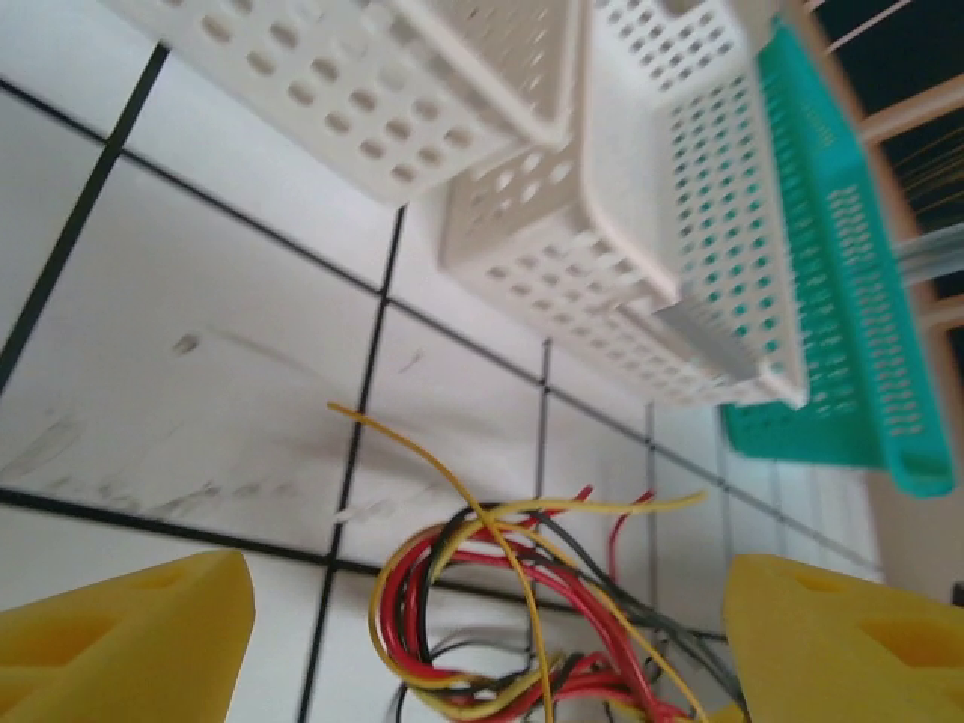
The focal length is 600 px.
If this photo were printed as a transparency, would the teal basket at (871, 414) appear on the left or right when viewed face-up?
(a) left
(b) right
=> (b)
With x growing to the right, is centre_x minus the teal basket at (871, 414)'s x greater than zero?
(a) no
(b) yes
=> (a)
